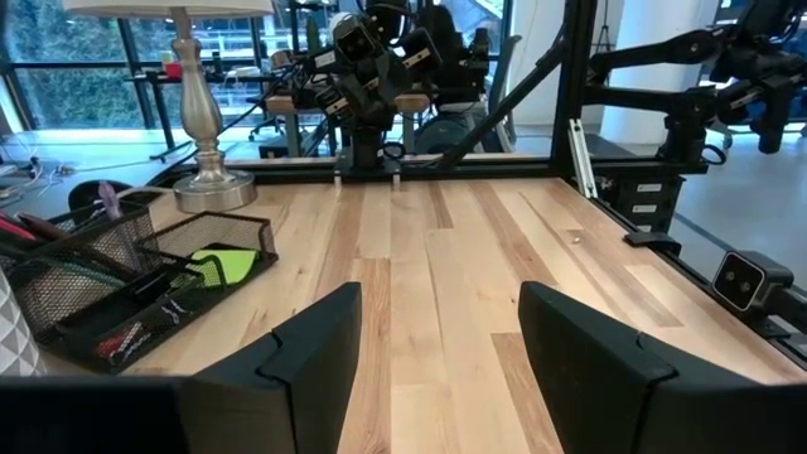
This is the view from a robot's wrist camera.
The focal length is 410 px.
Query: The distance from the gripper fingertips to the organizer near (114,288) is what?
Result: The fingertips are 39.7 centimetres from the organizer near (114,288).
